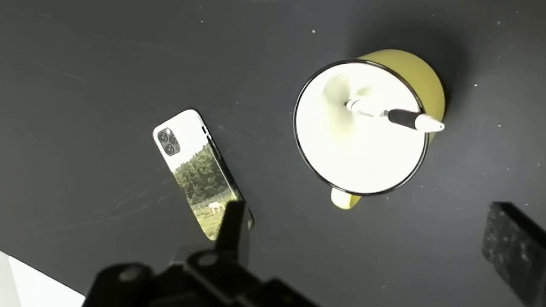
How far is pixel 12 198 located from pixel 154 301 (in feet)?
2.62

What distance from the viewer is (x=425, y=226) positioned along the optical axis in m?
0.40

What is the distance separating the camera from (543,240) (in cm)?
12.5

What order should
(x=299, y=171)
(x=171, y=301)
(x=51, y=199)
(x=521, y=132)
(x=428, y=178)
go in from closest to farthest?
1. (x=171, y=301)
2. (x=521, y=132)
3. (x=428, y=178)
4. (x=299, y=171)
5. (x=51, y=199)

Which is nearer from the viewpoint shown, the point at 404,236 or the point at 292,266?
the point at 404,236

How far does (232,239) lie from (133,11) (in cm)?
42.5

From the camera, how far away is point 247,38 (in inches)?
16.69

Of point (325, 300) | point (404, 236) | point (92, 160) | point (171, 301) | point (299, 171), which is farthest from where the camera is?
point (92, 160)

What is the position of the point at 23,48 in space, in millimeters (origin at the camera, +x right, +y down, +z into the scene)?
(-336, -142, 613)

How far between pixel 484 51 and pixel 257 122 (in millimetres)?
219

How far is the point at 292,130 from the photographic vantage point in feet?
1.42

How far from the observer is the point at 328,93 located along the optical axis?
306 millimetres

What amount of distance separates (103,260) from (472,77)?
60.1 cm

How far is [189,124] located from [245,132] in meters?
0.07

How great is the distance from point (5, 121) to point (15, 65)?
0.374 ft

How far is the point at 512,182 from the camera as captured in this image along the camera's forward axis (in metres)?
0.34

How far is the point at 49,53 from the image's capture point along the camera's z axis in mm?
588

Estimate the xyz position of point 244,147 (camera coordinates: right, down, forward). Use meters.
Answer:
(-0.030, -0.007, 0.472)

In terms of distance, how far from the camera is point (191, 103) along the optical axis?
0.49 m

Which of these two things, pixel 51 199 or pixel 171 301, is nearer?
pixel 171 301

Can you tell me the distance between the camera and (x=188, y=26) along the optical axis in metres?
0.46

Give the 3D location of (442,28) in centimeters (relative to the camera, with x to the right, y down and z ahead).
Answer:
(12.8, -9.5, 33.4)

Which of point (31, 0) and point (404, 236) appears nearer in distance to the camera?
point (404, 236)
